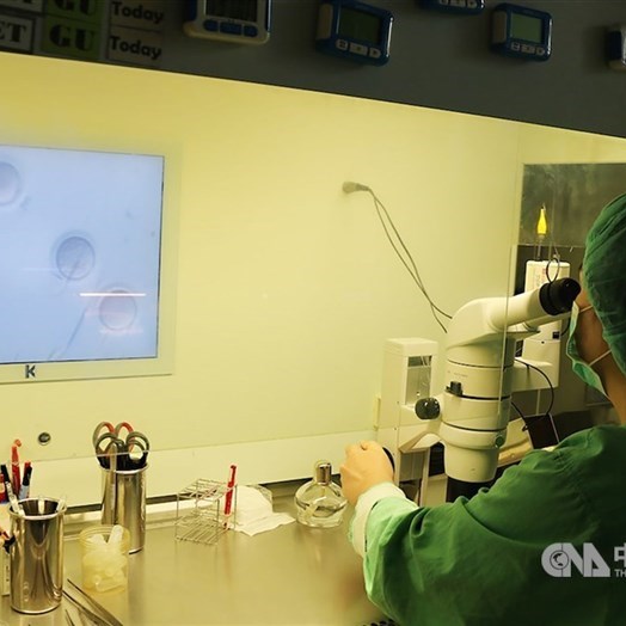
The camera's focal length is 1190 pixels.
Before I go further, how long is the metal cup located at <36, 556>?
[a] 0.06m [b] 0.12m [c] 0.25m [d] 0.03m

b

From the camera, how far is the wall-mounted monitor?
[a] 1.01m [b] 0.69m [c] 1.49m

c

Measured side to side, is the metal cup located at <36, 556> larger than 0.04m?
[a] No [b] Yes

b

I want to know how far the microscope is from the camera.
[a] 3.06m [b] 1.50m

b

